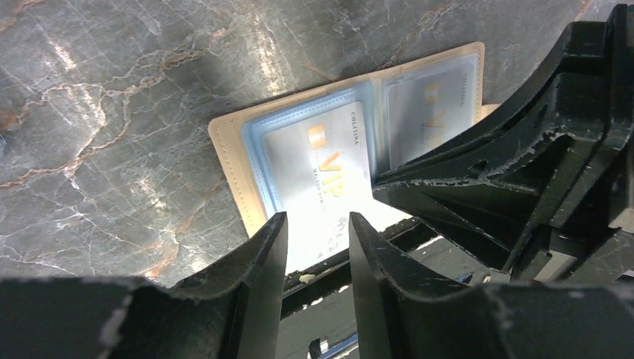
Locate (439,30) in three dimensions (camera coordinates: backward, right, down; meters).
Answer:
(-0.173, 0.063, -0.081)

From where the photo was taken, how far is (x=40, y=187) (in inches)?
5.19

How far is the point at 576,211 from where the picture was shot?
0.377ft

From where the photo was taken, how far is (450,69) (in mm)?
176

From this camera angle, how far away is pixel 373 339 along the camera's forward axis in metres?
0.081

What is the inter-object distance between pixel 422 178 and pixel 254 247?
0.091 m

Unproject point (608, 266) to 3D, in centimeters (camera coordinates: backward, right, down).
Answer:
(-10.3, 9.2, 2.7)

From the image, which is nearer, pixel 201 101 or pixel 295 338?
pixel 201 101

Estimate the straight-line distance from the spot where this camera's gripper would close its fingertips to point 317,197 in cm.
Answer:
3.2

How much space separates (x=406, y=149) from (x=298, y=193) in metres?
0.069

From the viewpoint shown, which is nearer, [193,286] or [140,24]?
[193,286]

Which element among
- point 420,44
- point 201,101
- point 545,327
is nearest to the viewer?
point 545,327

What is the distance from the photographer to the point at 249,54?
0.463ft

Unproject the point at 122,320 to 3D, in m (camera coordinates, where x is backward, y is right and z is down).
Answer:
(-0.031, -0.020, 0.014)

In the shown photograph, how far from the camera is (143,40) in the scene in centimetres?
12.4

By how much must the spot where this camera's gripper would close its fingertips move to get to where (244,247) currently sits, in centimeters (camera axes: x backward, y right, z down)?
(4.8, -2.2, 0.3)

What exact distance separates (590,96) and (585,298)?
0.080 meters

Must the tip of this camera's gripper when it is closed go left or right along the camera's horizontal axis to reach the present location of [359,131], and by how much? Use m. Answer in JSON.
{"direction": "right", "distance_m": 0.022}

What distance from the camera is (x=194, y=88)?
13.8cm

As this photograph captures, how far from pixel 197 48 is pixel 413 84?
0.108 metres

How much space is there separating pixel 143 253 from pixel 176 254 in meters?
0.016

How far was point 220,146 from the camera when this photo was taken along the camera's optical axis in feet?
0.492

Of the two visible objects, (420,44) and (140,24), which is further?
(420,44)

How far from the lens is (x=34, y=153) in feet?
0.414

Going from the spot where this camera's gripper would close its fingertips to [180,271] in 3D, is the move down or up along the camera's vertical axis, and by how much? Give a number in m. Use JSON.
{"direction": "down", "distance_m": 0.031}

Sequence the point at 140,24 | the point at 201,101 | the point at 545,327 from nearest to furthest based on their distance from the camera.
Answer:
the point at 545,327 < the point at 140,24 < the point at 201,101
